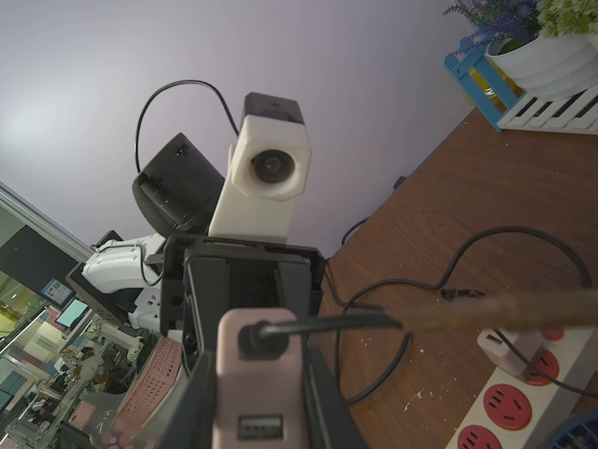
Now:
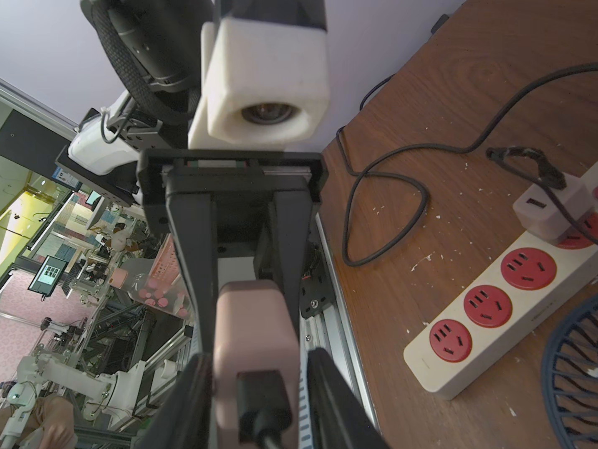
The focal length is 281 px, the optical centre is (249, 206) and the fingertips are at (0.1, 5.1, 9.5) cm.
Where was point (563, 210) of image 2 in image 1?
[513, 349]
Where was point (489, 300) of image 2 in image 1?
[480, 443]
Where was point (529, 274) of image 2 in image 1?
[509, 412]
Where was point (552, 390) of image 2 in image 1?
out of view
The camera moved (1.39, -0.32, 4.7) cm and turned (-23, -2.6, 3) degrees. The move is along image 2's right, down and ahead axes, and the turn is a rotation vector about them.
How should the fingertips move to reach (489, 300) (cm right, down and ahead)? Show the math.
Same point in image 1: (480, 443)
Lens distortion: small, but non-square pixels can throw off triangulation
Depth by eye ≈ 24.8 cm
Right of the camera ≈ 21.2 cm
Down from the camera ≈ 7.8 cm
From the fingertips = (right, down, depth) − fingertips = (21.2, 7.8, 24.8) − (0.1, 5.1, 9.5) = (21.1, 2.7, 15.3) cm
Is that point where the fingertips would close? no
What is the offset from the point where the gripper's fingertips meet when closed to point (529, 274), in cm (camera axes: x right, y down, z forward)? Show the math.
Same point in image 1: (509, 412)
Lens distortion: small, but non-square pixels can throw off triangulation
Depth by eye ≈ 23.2 cm
Right of the camera ≈ 23.2 cm
Down from the camera ≈ 5.3 cm
From the fingertips = (right, down, depth) − fingertips = (23.2, 5.3, 23.2) − (0.1, 5.1, 9.5) = (23.1, 0.2, 13.7) cm
Is that point where the fingertips would close? no
